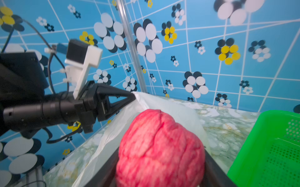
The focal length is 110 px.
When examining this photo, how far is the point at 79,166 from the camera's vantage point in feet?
1.48

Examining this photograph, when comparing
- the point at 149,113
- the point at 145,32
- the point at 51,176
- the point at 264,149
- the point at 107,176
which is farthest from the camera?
the point at 145,32

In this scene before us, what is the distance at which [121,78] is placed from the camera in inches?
31.46

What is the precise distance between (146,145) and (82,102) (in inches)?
6.25

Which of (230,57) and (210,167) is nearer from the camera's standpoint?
(210,167)

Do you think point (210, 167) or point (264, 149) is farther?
point (264, 149)

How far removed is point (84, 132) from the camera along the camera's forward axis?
0.628ft

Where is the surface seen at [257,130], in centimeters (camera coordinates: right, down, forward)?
(29.8, 11.3, 31.4)

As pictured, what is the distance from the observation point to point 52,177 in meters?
0.44

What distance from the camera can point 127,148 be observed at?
6.6 cm

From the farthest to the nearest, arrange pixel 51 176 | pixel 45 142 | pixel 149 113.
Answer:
pixel 45 142, pixel 51 176, pixel 149 113

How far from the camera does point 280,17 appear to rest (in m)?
0.36

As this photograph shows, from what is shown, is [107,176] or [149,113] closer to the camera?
[107,176]

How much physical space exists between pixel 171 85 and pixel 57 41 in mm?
669

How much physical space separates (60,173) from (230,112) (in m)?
0.81

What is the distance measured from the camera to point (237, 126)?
1.489 ft

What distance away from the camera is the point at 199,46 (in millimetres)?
558

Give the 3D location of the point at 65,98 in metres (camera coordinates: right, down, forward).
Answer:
(-0.175, 0.013, 0.196)

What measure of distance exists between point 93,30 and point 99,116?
0.61 metres

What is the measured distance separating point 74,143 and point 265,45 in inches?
40.55

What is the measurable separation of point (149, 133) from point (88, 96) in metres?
0.16

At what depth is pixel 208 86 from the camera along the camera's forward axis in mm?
615

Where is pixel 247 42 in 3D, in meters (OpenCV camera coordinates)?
(0.376, -0.189, 0.440)
